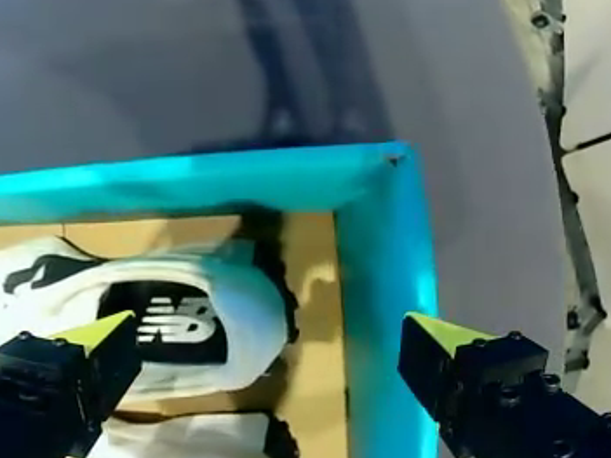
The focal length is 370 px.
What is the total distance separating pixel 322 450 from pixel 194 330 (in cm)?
15.4

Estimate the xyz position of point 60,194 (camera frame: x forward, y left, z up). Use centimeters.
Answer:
(13.3, 10.5, 1.2)

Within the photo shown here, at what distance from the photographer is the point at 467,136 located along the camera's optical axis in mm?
298

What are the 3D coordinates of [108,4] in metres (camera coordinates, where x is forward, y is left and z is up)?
(0.261, 0.183, 0.206)

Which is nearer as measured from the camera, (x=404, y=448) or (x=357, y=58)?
(x=404, y=448)

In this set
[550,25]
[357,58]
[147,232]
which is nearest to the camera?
[147,232]

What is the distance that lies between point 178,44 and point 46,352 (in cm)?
27.8

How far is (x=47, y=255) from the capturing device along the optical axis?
0.205 m

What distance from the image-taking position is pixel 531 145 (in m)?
0.309

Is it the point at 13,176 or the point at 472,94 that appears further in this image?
the point at 472,94

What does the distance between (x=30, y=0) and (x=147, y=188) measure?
325 millimetres

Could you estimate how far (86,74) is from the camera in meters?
0.257

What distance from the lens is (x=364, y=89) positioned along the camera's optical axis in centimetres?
28.7

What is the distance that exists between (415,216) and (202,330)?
14.5cm

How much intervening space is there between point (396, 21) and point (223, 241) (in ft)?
0.815

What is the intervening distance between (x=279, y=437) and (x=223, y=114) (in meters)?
0.251

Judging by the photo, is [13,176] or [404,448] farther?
[404,448]

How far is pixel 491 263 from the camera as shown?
296mm

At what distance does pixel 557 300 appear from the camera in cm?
30.7

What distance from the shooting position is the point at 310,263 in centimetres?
26.9

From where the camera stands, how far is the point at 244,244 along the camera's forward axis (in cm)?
25.8

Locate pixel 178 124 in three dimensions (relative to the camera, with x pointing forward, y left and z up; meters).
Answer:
(0.266, 0.099, 0.080)

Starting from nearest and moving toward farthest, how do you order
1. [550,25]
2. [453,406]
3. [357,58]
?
1. [453,406]
2. [357,58]
3. [550,25]
